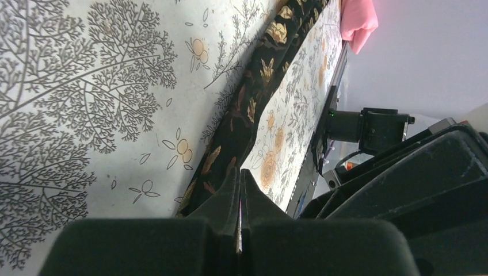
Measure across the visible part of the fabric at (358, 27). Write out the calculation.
Actual size ≈ 8.6 cm
Endpoints: (341, 27), (377, 27)
Size in pixels = 377 − 341 = 36 px
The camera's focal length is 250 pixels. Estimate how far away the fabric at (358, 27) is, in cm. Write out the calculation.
Depth = focal length × actual size ÷ size in pixels = 250 × 8.6 ÷ 36 = 59.7 cm
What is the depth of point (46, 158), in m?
0.086
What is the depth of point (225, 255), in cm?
5.0
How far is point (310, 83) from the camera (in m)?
0.392
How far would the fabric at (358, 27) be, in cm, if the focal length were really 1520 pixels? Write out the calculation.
Depth = focal length × actual size ÷ size in pixels = 1520 × 8.6 ÷ 36 = 363.1 cm
